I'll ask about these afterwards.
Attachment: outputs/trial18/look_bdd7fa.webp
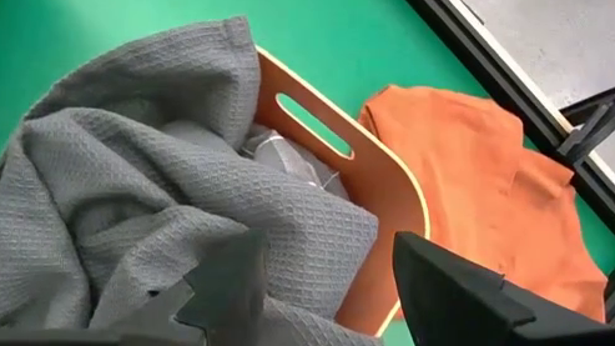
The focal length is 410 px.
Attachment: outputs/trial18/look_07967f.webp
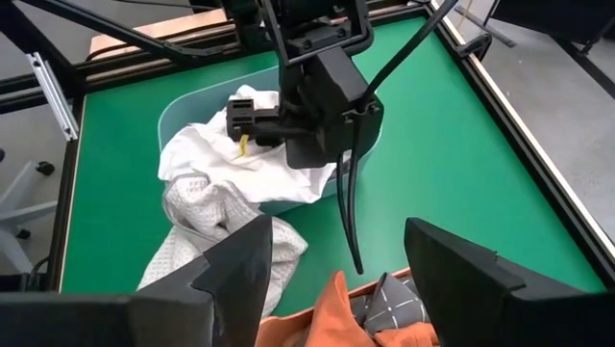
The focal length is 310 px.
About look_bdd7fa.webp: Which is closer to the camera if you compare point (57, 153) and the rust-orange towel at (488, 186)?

point (57, 153)

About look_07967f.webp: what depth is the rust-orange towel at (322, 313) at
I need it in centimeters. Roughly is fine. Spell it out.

thirty centimetres

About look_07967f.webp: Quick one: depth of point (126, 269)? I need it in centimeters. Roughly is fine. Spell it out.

forty-five centimetres

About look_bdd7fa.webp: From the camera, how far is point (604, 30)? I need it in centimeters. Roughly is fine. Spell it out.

one hundred forty-six centimetres

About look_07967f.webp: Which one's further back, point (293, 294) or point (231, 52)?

point (231, 52)

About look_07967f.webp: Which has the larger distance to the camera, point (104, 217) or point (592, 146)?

point (592, 146)

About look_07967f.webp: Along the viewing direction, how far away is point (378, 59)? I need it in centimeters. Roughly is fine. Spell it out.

sixty-three centimetres

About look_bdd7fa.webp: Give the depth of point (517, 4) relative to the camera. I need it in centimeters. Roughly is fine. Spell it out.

one hundred forty-two centimetres

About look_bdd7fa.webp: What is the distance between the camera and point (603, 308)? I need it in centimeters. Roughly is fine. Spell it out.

thirty-four centimetres

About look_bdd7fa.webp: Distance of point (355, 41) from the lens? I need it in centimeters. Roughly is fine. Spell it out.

thirty-eight centimetres

